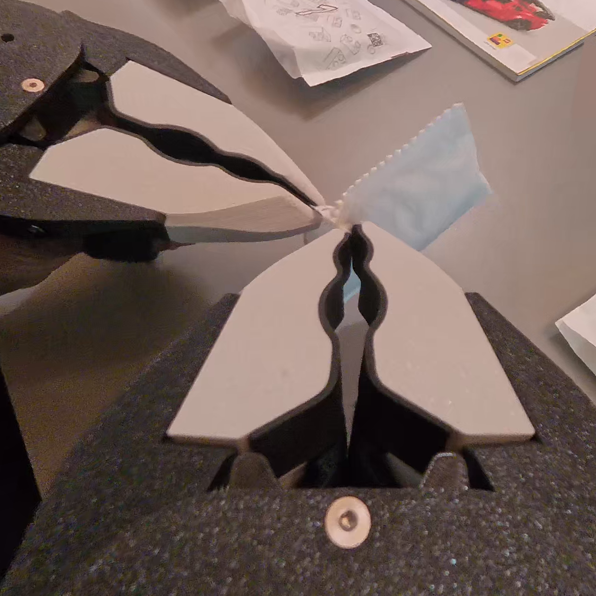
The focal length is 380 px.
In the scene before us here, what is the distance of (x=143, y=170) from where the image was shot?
5.21 inches

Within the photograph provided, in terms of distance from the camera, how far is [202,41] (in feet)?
1.03

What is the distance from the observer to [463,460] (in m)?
0.06

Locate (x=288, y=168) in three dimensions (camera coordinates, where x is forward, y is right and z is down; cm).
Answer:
(14.4, -0.2, -5.1)

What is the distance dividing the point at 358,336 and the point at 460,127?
117 mm

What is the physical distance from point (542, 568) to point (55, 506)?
0.217 ft

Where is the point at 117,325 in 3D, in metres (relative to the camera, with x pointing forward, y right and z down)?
(0.231, -0.096, 0.012)

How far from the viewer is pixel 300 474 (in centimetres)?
18.8

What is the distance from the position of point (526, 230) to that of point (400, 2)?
25.1cm

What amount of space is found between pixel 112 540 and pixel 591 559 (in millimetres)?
62

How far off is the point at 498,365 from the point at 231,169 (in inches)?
4.60

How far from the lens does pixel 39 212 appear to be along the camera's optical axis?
123mm

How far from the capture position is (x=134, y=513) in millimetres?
62

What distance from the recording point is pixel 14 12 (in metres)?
0.14

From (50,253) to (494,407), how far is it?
0.17 meters

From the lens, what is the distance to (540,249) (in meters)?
0.21

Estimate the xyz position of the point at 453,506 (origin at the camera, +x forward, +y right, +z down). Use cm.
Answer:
(5.2, 2.1, 2.7)

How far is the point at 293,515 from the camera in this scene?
0.179ft
